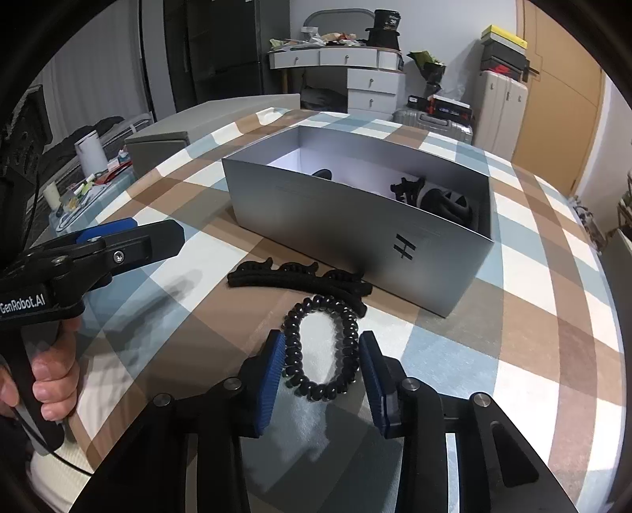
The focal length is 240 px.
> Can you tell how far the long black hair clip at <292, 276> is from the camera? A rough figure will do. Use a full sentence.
In this image, the depth of the long black hair clip at <292, 276> is roughly 150 mm.
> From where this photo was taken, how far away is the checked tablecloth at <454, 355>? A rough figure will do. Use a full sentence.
The z-distance from the camera to the checked tablecloth at <454, 355> is 122 mm.
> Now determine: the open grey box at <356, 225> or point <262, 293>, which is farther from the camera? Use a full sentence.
Between the open grey box at <356, 225> and point <262, 293>, the more distant from the lens is point <262, 293>.
